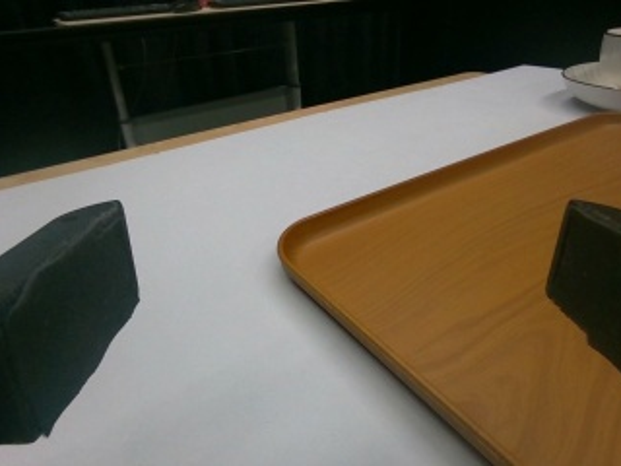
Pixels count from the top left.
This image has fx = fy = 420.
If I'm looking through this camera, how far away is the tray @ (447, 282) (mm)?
205

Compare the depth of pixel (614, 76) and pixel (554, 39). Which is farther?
pixel (554, 39)

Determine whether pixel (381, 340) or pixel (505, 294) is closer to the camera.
pixel (381, 340)

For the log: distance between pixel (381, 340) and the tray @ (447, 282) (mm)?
63

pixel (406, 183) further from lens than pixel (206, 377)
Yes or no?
Yes

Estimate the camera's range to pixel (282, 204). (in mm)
294

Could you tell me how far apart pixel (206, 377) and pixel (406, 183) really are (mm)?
178

